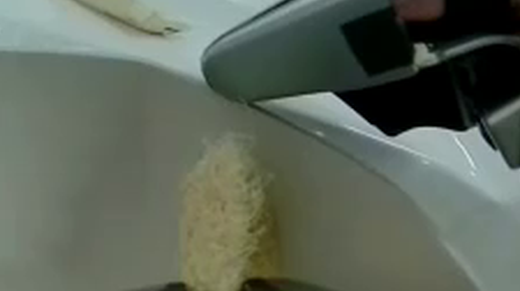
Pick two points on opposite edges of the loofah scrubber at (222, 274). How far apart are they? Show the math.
Physical size ≈ 2.5 cm
Edge pixels: (181, 274), (262, 274)
Size in the image = 262 − 181 = 81 px
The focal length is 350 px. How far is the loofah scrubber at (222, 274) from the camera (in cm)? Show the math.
Distance = focal length × physical size ÷ size in the image = 350 × 2.5 ÷ 81 = 10.8 cm
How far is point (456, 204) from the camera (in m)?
0.130
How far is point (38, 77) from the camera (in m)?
0.142
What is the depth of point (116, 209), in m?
0.152
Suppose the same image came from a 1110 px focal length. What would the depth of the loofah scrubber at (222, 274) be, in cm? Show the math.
Distance = focal length × physical size ÷ size in the image = 1110 × 2.5 ÷ 81 = 34.3 cm
